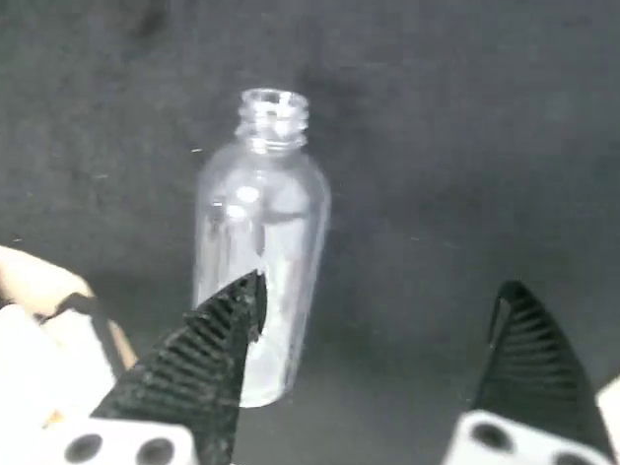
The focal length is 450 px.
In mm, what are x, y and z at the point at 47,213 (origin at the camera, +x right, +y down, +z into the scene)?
(-105, -8, 178)

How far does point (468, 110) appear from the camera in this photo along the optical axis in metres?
0.149

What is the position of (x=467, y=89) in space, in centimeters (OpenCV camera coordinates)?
(5.1, -4.6, 14.5)

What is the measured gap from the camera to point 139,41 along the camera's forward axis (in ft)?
0.471

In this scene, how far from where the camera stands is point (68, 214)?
0.177 metres

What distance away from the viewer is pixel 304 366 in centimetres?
21.4

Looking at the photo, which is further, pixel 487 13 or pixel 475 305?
pixel 475 305

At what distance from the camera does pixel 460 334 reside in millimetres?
199

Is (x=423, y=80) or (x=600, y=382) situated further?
(x=600, y=382)

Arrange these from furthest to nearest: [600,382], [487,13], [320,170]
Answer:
[600,382] → [320,170] → [487,13]

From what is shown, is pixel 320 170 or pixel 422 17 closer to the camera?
pixel 422 17

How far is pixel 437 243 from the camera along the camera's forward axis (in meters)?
0.176

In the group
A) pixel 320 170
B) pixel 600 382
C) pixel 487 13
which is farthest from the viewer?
pixel 600 382

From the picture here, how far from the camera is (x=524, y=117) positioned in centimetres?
14.9

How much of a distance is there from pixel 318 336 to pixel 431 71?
12.1 centimetres

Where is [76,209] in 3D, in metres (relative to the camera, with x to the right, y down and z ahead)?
(-0.092, -0.009, 0.176)

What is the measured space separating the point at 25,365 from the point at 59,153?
3.20 inches

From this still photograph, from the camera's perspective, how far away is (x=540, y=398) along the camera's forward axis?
0.278 feet

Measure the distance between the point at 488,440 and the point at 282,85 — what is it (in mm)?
117

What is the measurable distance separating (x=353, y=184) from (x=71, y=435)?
0.118 meters

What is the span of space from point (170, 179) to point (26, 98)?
0.055m

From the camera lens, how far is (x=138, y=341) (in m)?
0.210

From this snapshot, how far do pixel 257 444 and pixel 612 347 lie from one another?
17.9 cm
